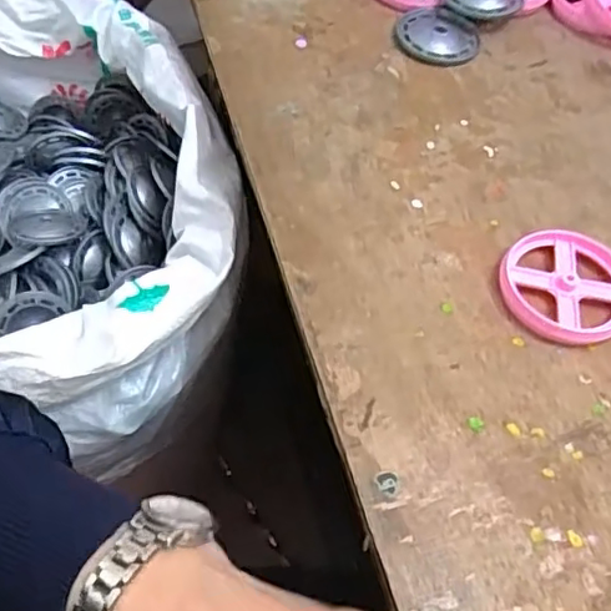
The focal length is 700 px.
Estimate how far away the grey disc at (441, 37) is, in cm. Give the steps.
Edges: (393, 38), (480, 38)
Physical span ≈ 6.0 cm
Span in the image = 480 − 393 = 87 px
Distance = focal length × physical span / span in the image = 700 × 6.0 / 87 = 48.3 cm
